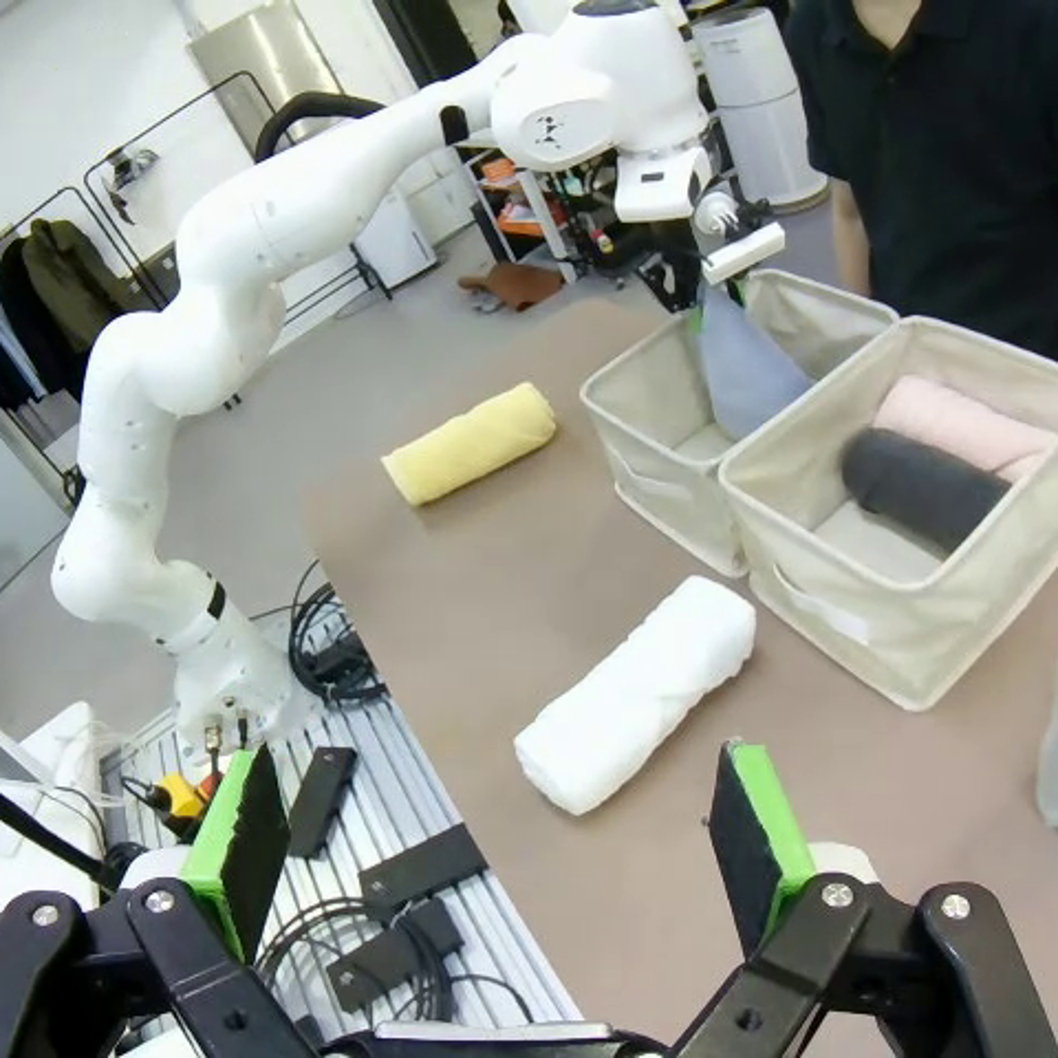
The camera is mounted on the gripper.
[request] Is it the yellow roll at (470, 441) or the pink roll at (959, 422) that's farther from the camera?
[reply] the yellow roll
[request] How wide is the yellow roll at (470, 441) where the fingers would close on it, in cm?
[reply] approximately 8.3 centimetres
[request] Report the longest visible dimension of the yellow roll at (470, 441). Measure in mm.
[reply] approximately 214 millimetres
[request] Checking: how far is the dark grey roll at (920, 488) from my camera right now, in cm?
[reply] approximately 62.0 centimetres
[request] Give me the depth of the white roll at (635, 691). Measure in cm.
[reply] approximately 60.9 centimetres
